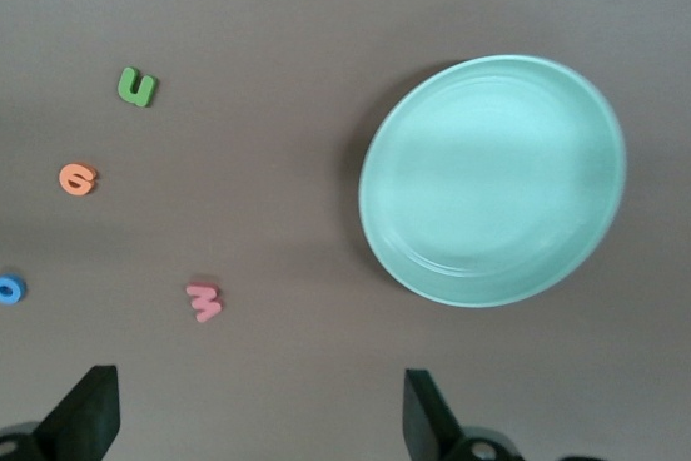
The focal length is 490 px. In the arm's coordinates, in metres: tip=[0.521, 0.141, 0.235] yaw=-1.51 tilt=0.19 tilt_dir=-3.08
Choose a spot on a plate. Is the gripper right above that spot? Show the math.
Plate: pixel (492, 179)
Going straight down, the gripper lands at: (280, 189)
Offset right in the image ≈ 0.169 m
Offset up in the image ≈ 0.008 m
Image right, in the arm's axes = (cos(yaw), sin(yaw)) = (cos(-1.51), sin(-1.51)) = (0.061, -0.998)
Image up, in the arm's axes = (-sin(yaw), cos(yaw)) = (0.998, 0.061)
Move = offset right * image right + offset up * image up = 0.169 * (0.061, -0.998) + 0.008 * (0.998, 0.061) = (0.018, -0.168) m
Goal = tip + move = (0.521, 0.141) + (0.018, -0.168) = (0.539, -0.027) m
Length of the move = sqrt(0.018^2 + (-0.168)^2) = 0.169 m
Lined up (within 0.02 m)? 0.169 >= 0.02, so no
